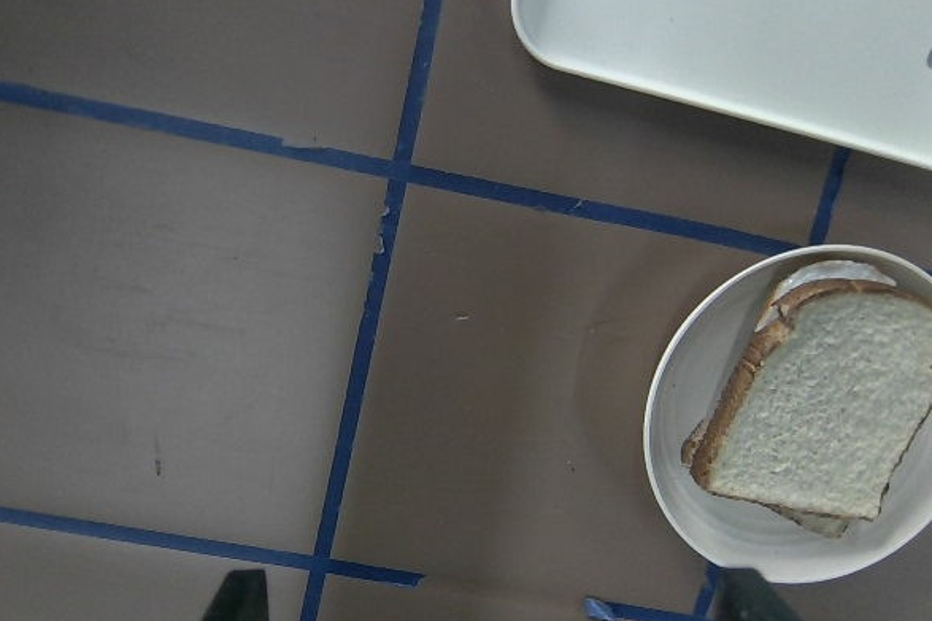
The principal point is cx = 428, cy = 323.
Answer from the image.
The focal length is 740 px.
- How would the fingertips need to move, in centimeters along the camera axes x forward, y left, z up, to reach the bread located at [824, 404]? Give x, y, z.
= (23.4, -20.0, 1.4)
